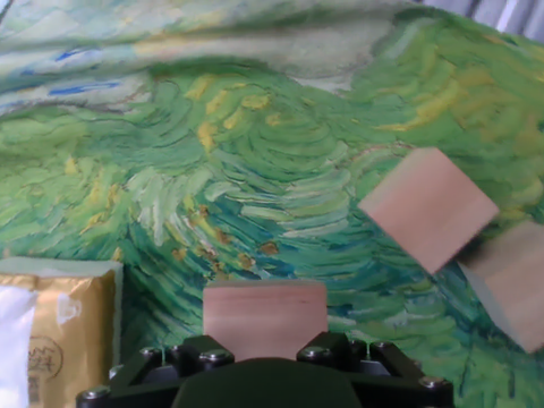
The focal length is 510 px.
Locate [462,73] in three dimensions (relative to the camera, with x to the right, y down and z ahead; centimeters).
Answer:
(14.0, -9.6, 37.4)

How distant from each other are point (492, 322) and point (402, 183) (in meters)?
0.15

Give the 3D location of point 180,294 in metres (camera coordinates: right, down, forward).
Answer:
(-0.070, 0.070, 0.396)

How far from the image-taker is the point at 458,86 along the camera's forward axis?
376mm

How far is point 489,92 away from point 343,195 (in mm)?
130

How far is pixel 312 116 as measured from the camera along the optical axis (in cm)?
38.3

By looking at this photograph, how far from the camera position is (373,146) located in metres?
0.38

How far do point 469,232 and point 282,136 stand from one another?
148 millimetres

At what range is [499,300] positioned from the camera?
0.33 m

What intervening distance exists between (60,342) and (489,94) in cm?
34.7

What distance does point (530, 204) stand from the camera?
15.10 inches

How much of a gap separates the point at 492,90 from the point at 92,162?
0.30m

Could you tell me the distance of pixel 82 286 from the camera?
1.122 feet

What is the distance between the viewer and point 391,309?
0.39 metres

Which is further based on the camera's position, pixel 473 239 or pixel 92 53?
pixel 473 239

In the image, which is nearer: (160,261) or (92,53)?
(92,53)

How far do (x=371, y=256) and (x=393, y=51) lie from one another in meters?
0.15

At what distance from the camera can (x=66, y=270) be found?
0.36m

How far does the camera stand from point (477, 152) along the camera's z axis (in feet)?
1.25

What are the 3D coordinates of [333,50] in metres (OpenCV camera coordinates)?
(0.044, -0.110, 0.364)
